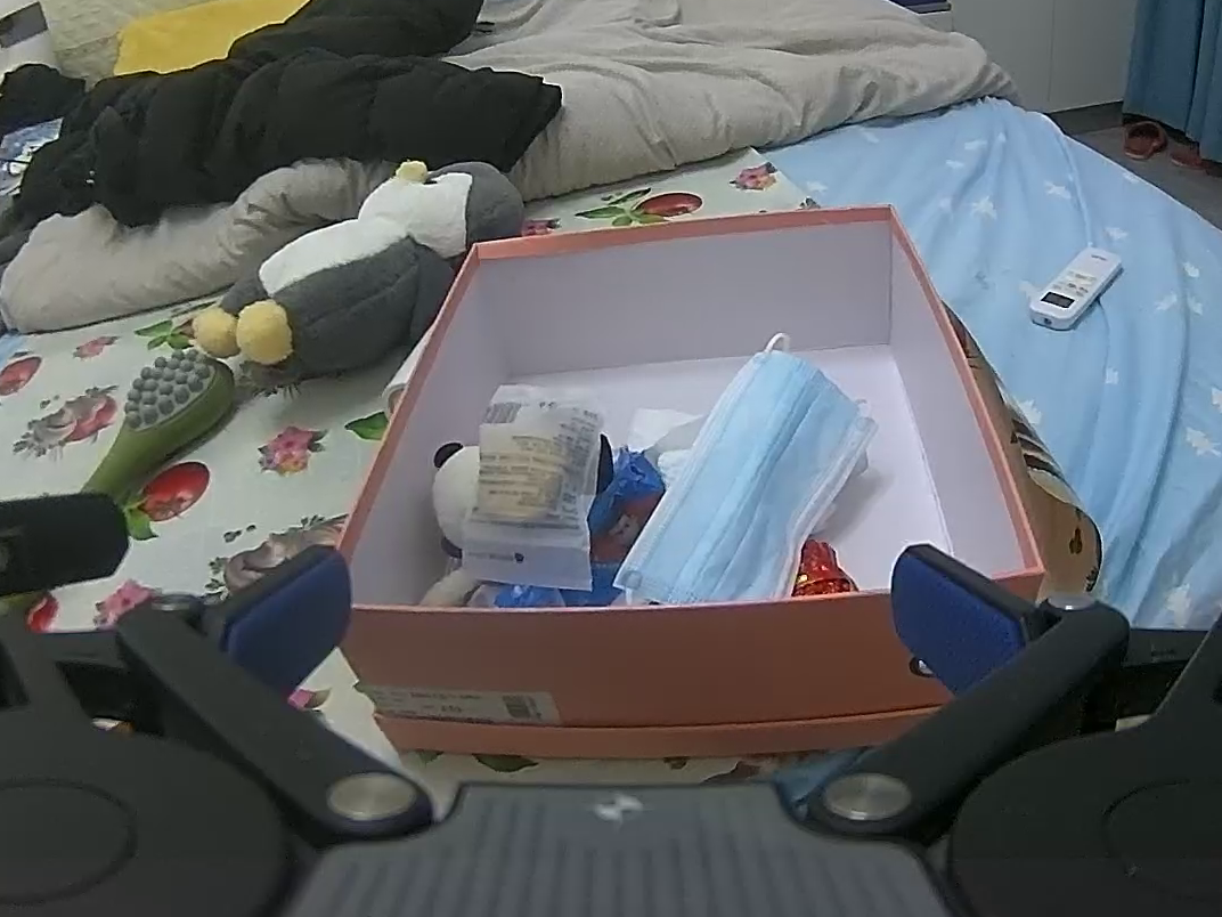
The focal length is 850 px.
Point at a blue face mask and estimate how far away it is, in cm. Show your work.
Position in the image: (782, 440)
Edge pixels: (686, 459), (810, 532)
Span in the image = √((810 − 686)² + (532 − 459)²) = 144 px
Actual span ≈ 8.0 cm
Depth = focal length × actual span / span in the image = 850 × 8.0 / 144 = 47.2 cm
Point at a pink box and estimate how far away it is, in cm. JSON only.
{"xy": [643, 317], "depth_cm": 63.2}
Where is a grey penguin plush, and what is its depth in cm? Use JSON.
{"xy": [352, 291], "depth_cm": 64.5}
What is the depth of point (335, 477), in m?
0.60
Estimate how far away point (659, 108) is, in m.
0.94
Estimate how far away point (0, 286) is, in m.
0.93
